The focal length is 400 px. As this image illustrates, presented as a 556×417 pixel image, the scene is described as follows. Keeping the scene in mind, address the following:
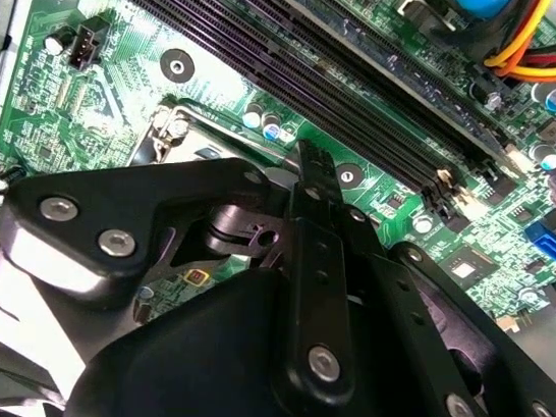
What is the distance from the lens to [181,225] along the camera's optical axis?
100mm

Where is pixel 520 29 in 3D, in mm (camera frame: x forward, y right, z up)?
(82, 51, 38)

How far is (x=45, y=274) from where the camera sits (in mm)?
68

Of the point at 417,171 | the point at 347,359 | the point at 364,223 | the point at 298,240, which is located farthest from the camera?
the point at 417,171

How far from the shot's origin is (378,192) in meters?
0.16

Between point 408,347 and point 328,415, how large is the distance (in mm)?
23

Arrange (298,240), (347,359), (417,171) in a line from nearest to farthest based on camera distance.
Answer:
(347,359) < (298,240) < (417,171)

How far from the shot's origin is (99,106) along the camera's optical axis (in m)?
0.15

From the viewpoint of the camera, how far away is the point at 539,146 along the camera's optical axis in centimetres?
14.2

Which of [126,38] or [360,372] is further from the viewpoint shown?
[126,38]

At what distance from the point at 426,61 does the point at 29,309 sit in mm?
128

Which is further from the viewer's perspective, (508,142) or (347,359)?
(508,142)

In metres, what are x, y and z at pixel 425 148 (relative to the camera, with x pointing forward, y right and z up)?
(0.143, 0.053, 0.022)

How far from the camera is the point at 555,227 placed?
0.16 m

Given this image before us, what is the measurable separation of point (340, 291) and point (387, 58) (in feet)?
0.21

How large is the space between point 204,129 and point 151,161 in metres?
0.03

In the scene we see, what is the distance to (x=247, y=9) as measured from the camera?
126mm

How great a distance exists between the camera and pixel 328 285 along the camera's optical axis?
82 mm

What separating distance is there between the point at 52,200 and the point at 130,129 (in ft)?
0.29

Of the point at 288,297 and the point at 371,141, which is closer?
the point at 288,297

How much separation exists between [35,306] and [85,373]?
2.1cm

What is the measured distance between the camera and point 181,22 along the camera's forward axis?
124 millimetres

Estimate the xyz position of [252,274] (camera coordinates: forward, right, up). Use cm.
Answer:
(8.6, -0.5, -1.4)
